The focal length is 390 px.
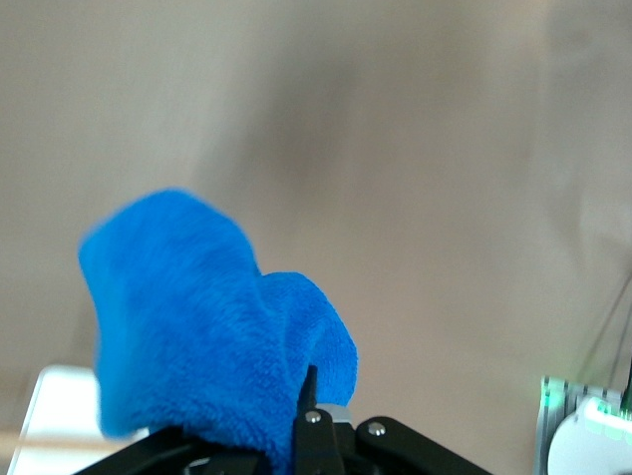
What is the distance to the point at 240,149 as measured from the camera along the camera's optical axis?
470mm

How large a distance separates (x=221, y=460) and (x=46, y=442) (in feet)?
1.253

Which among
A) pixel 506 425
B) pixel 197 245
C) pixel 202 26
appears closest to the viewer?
pixel 197 245

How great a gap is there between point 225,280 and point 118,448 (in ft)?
1.158

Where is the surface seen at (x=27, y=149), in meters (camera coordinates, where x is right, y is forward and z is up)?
(-0.299, 0.401, 0.091)

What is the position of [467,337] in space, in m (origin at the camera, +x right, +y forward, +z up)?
(0.208, 0.526, -0.138)

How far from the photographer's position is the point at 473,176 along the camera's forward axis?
0.573 m

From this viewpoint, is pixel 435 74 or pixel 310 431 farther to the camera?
pixel 435 74

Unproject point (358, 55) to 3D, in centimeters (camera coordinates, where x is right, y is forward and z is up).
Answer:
(6.0, 54.5, 25.7)

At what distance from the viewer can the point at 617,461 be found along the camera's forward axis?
482 millimetres

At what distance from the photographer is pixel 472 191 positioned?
568mm

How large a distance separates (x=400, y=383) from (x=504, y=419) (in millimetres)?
172

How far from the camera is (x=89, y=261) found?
0.462 feet

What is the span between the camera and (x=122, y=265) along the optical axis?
129 millimetres

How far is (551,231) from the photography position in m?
0.604

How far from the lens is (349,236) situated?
1.627 feet

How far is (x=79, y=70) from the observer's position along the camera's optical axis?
42.9 centimetres

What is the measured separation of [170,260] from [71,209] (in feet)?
1.146

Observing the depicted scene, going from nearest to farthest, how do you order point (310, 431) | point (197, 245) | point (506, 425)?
point (310, 431) → point (197, 245) → point (506, 425)

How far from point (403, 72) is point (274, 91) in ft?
0.656

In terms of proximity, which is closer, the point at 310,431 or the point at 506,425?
the point at 310,431

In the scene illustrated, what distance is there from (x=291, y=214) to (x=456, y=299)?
25.7 centimetres

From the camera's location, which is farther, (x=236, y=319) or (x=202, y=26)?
(x=202, y=26)
